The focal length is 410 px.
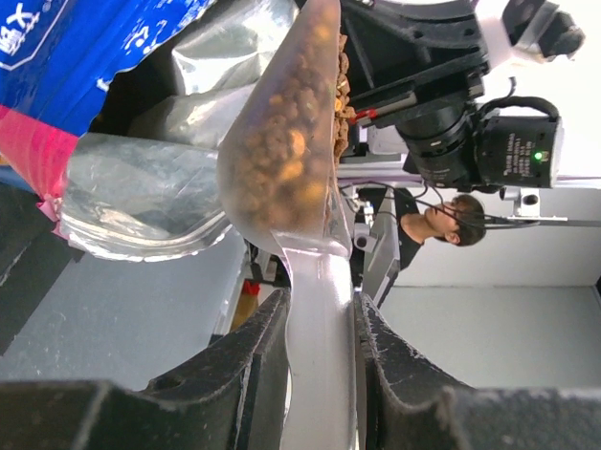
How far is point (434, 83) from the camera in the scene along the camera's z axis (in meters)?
0.272

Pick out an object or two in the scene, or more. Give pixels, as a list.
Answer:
- clear scoop (321, 272)

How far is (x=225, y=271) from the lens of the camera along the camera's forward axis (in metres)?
0.920

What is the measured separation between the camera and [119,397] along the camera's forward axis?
0.131 ft

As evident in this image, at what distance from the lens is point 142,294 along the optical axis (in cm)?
60.3

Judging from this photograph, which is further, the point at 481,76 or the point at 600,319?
the point at 600,319

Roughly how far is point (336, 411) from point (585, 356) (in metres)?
3.477

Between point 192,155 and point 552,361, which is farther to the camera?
point 552,361

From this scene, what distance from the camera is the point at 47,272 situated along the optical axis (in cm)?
43.4

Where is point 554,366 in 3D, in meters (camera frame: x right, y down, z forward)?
(1.834, 1.025, 2.764)

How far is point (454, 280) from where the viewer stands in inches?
130.88

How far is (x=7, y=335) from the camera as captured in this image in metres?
0.391

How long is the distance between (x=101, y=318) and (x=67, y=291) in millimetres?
70

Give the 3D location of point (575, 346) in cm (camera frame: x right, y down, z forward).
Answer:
(203.9, 90.3, 282.1)

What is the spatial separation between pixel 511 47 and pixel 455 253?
3.057m

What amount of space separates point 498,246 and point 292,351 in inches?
126.05

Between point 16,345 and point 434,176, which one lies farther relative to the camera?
point 16,345

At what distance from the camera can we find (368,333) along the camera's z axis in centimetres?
10.0
